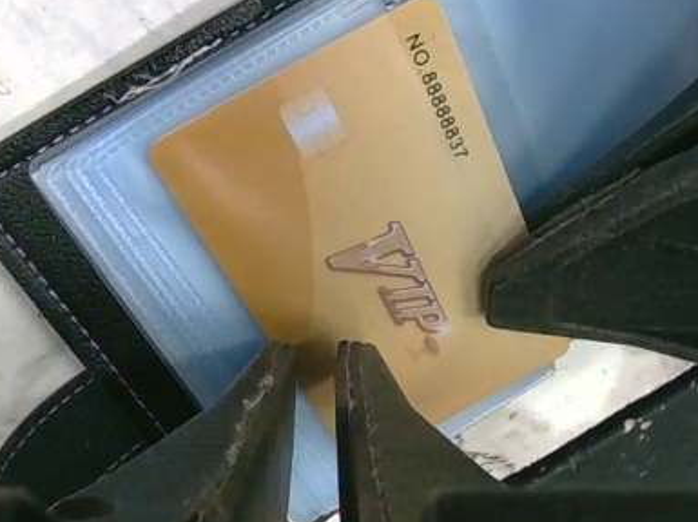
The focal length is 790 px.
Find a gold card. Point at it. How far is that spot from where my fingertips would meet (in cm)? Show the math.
Where the fingertips would meet: at (319, 359), depth ~ 14.9 cm
Gold card: at (336, 182), depth ~ 14.1 cm
Forward = object depth - fingertip depth = 14.1 - 14.9 = -0.8 cm
Right of the fingertips ~ 0.3 cm
Down from the fingertips ~ -3.3 cm
Straight-line distance = sqrt(forward**2 + right**2 + down**2) = sqrt((-0.8)**2 + 0.3**2 + (-3.3)**2) = 3.4 cm
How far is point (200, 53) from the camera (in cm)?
13.1
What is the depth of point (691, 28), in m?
0.171
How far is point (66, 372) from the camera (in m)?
0.139
